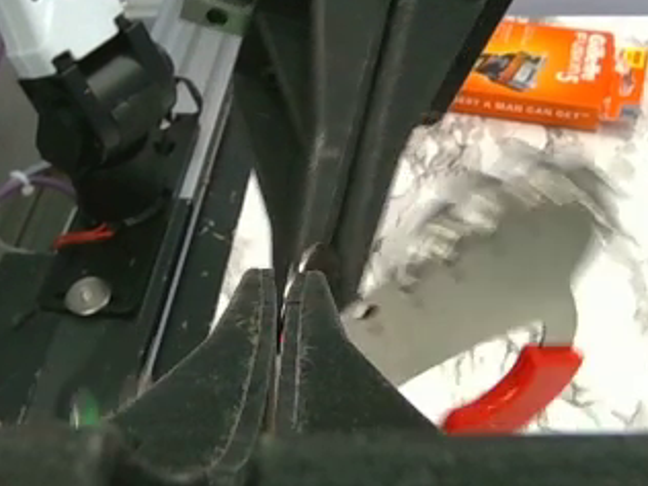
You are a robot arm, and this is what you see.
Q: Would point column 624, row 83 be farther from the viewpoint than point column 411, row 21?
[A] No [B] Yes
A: B
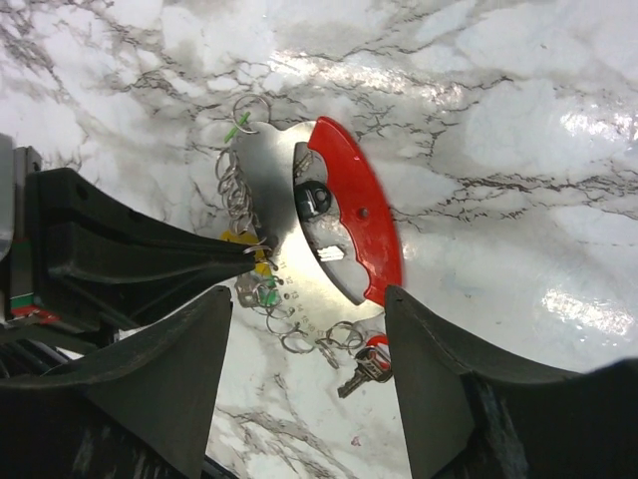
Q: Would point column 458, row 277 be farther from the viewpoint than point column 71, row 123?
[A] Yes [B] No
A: B
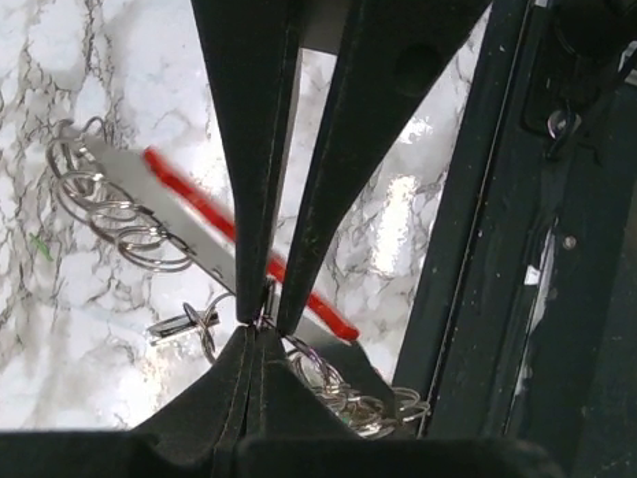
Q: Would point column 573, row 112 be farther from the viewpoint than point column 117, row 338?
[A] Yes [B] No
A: A
